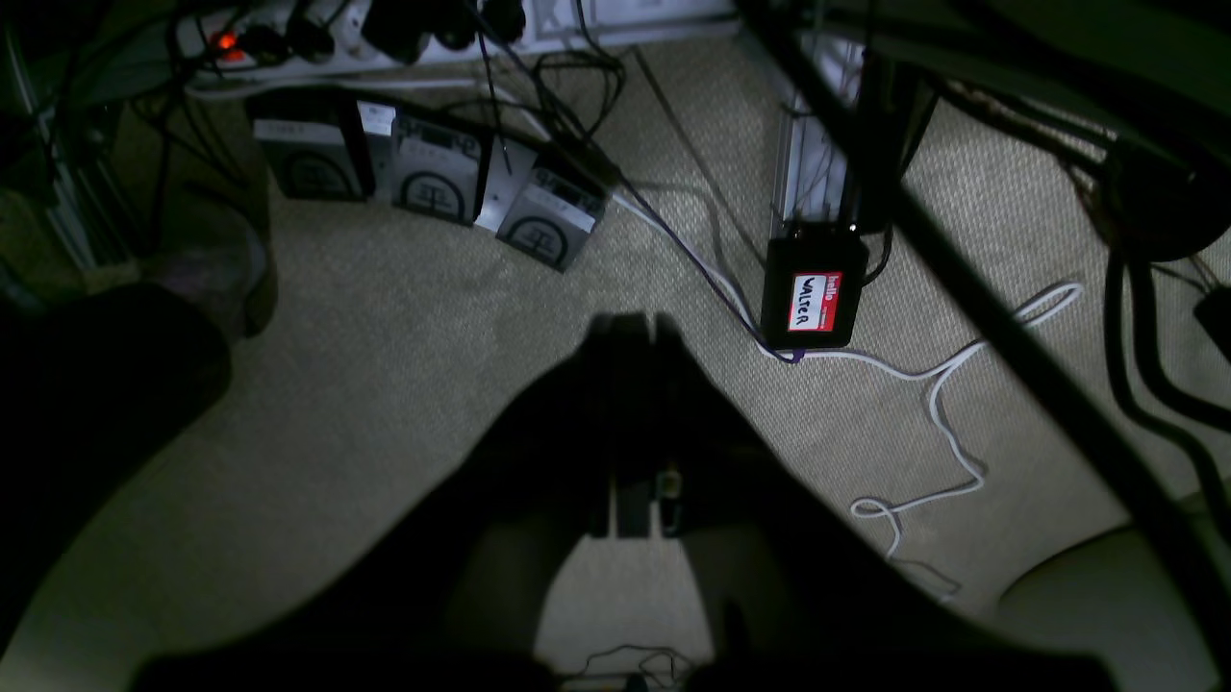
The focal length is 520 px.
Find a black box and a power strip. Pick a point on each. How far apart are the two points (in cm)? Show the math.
Black box: at (813, 293), depth ≈ 59.1 cm
Power strip: at (356, 38), depth ≈ 43.6 cm
Difference across the image ≈ 48.1 cm
Depth difference = 59.1 − 43.6 = 15.5 cm
Distance = √(difference across the image² + depth difference²) = √(48.1² + 15.5²) = 50.5 cm
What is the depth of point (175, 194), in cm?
57.5
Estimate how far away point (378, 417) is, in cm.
79.0
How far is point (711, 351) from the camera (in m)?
0.735
